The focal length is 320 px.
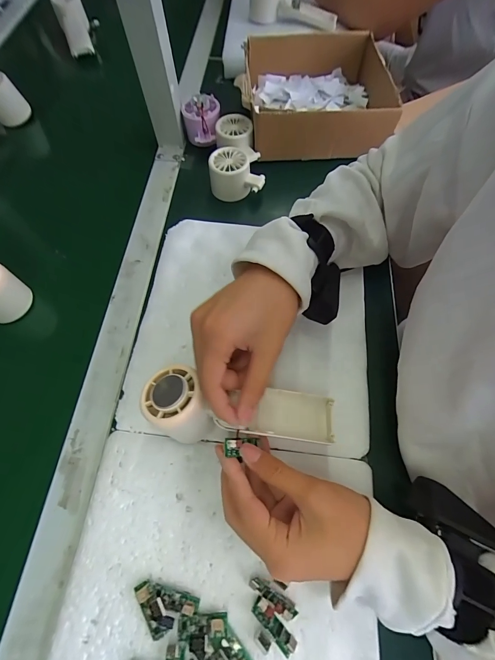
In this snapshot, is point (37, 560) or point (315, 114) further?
point (315, 114)

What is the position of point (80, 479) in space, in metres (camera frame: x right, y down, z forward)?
(-0.160, 0.143, 0.303)

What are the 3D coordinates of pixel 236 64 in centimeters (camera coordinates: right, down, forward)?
(-2.0, -47.7, 56.9)

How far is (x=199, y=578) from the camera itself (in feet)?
0.85

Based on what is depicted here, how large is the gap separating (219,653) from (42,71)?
1.12 meters

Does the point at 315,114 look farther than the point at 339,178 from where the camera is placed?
Yes

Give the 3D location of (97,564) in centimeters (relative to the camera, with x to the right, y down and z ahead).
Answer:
(-12.5, 19.6, 26.4)

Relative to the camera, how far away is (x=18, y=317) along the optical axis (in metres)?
0.38

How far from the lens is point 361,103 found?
0.52 metres

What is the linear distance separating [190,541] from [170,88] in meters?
0.53

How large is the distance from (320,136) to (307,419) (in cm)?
38.7

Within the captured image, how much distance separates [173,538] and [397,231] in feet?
1.18

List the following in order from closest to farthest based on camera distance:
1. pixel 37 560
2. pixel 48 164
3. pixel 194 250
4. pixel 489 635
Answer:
pixel 489 635 < pixel 37 560 < pixel 194 250 < pixel 48 164

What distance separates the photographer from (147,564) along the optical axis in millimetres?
264

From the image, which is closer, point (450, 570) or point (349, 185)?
point (450, 570)

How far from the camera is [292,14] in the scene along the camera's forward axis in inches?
22.34

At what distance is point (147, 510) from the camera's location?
0.28 m

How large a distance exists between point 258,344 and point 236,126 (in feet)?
1.19

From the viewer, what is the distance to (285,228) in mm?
268

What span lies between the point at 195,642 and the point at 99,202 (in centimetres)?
76.9

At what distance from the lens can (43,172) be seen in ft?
2.04

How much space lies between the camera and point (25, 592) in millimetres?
268

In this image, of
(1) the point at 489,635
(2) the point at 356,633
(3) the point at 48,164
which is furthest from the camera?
(3) the point at 48,164
